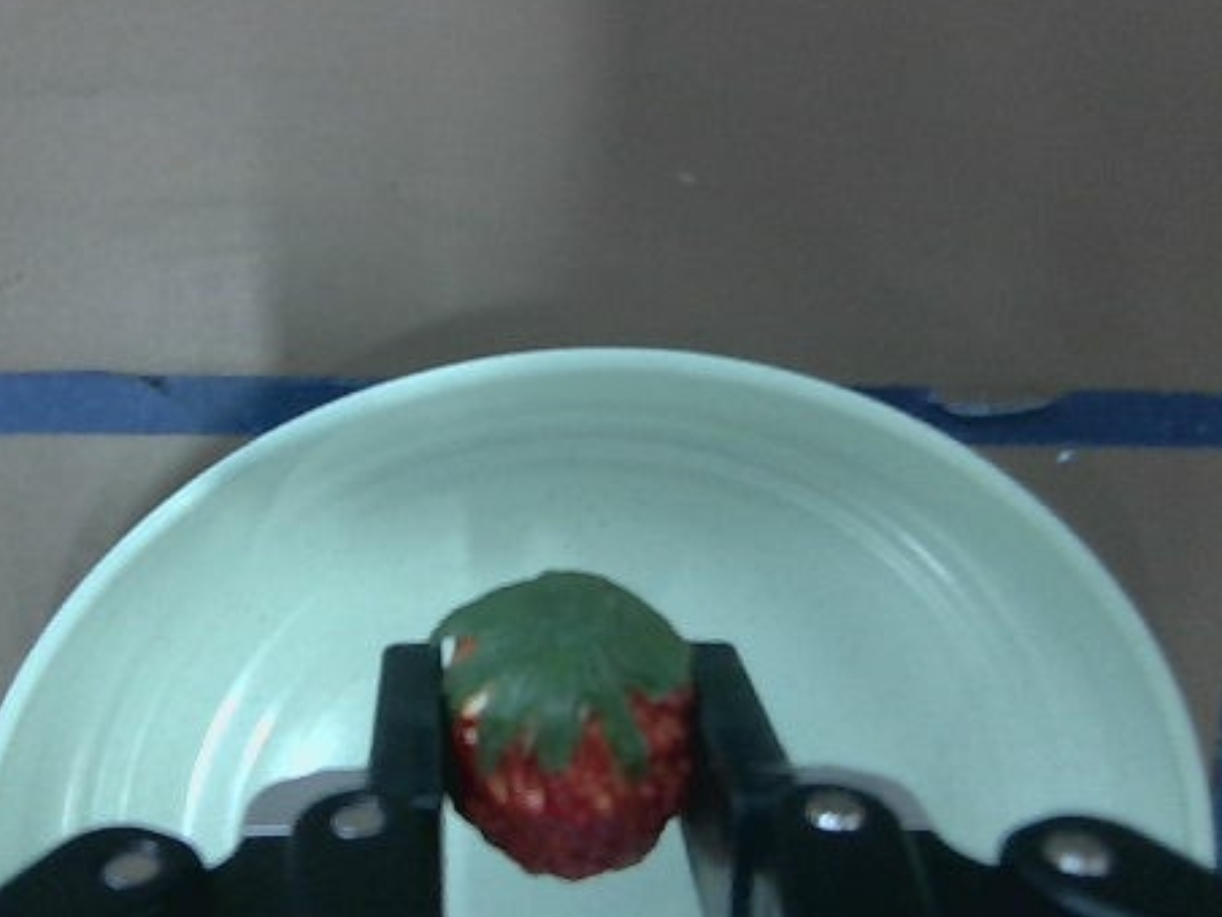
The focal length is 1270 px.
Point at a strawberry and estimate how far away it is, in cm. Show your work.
Position in the image: (569, 674)
Endpoints: (553, 571), (585, 875)
Span in pixels = √((585 − 553)² + (875 − 571)²) = 306 px
Actual span ≈ 3.3 cm
Depth = focal length × actual span ÷ span in pixels = 1270 × 3.3 ÷ 306 = 13.7 cm
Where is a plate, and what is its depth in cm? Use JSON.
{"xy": [928, 634], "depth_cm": 20.1}
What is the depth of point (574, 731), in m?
0.13
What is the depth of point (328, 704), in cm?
20.3
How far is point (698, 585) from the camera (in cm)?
20.0
